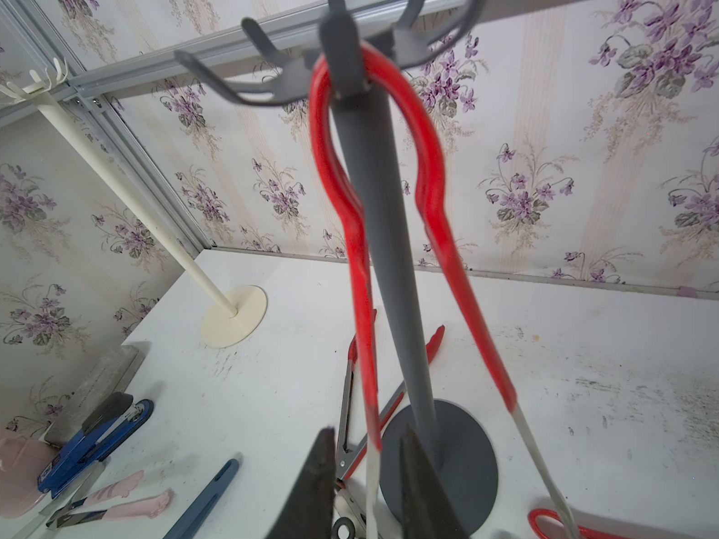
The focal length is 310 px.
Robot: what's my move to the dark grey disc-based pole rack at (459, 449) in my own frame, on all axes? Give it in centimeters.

11.3 cm right, 25.7 cm down and 17.9 cm forward

